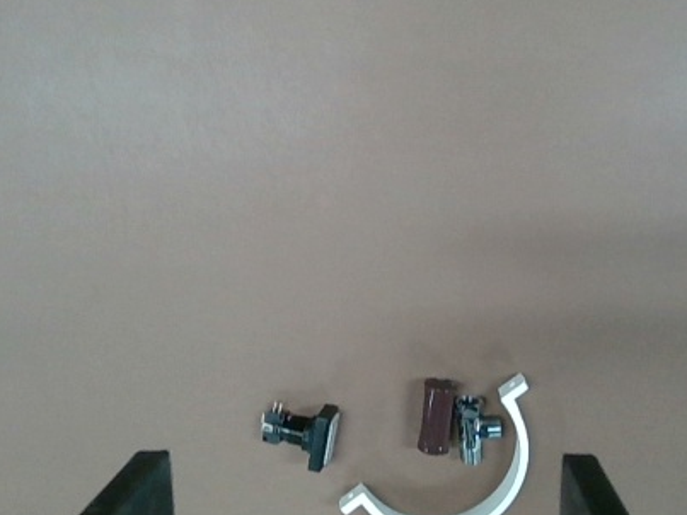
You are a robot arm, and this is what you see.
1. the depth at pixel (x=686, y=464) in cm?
58.8 centimeters
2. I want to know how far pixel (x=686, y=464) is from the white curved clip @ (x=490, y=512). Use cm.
19.1 centimeters
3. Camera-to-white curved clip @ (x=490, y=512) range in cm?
58.1 centimeters
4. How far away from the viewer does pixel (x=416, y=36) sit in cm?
54.2 centimeters
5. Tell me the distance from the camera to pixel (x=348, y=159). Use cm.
56.1 centimeters
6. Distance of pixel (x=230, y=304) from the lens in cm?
58.7 centimeters
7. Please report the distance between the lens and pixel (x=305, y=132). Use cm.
55.9 centimeters
